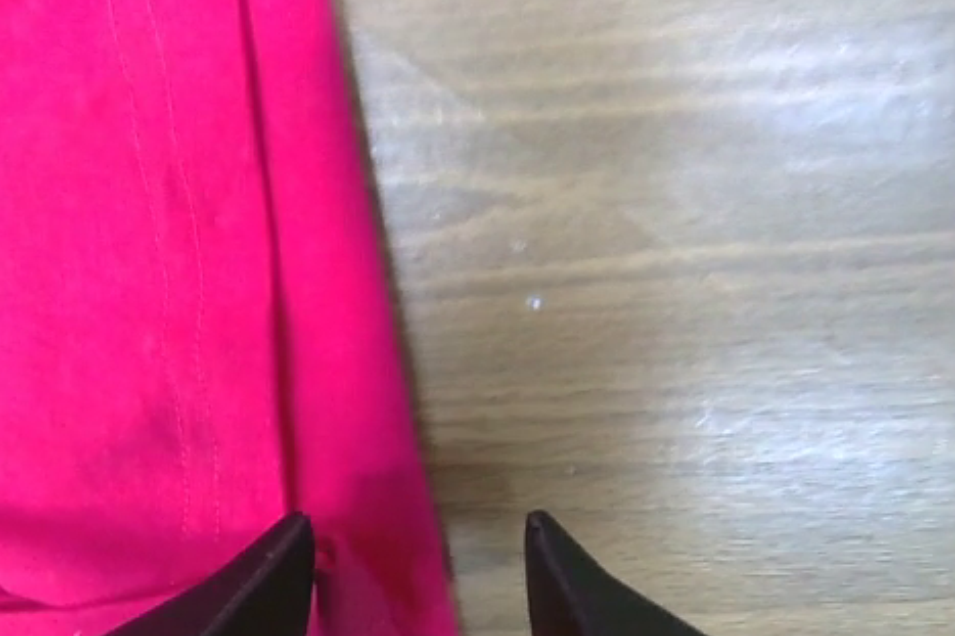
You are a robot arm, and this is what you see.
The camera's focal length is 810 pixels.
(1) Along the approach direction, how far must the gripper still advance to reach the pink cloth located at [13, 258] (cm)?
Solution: 4.7 cm.
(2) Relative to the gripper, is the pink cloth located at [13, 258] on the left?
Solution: Yes.
